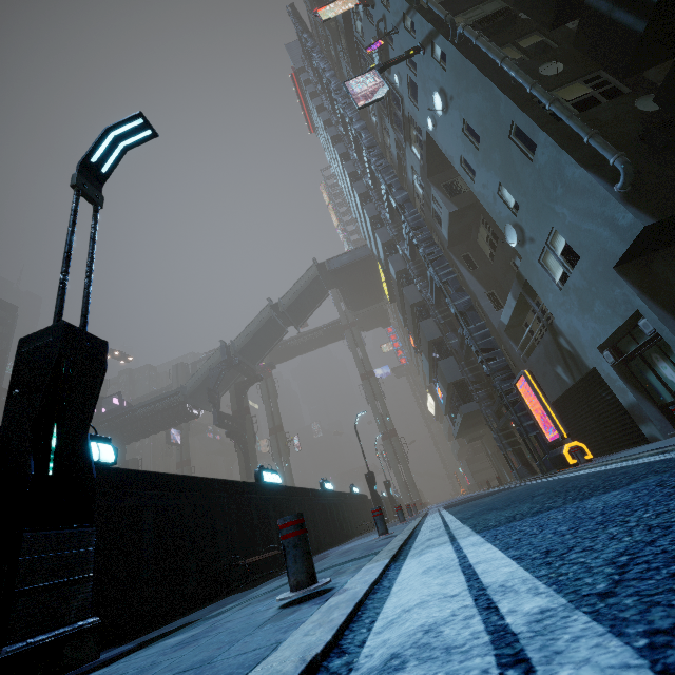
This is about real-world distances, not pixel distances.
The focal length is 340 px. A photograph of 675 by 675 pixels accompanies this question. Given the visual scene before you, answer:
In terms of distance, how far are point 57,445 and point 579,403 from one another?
602 inches

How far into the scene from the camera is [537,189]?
10297mm

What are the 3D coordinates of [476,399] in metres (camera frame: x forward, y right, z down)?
(18.52, 7.61, 3.38)

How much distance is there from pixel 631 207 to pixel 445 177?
43.6ft

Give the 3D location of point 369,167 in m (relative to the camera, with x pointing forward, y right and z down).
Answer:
(25.34, 2.42, -12.79)

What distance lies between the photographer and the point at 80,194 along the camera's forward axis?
4.92 metres

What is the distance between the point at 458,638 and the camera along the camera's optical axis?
3.31 ft

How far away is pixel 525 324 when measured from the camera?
16.7m

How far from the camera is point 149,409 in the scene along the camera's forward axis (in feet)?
122

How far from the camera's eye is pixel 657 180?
25.1 ft

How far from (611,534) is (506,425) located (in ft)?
57.3

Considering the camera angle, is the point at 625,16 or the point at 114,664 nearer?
the point at 114,664

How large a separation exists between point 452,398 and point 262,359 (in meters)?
25.4

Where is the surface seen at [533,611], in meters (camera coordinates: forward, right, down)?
(1.03, 0.59, 0.83)

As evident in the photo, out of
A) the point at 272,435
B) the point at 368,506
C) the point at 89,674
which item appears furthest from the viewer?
the point at 272,435

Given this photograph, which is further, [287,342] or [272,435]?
[287,342]

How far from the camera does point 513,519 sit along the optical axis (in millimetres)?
3330

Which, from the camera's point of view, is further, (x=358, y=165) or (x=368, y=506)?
(x=358, y=165)

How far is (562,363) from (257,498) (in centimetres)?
1170

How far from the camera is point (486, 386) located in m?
18.6

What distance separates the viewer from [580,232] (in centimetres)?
921

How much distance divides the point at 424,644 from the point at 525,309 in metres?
16.8

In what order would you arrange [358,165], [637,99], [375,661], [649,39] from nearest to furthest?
[375,661]
[649,39]
[637,99]
[358,165]
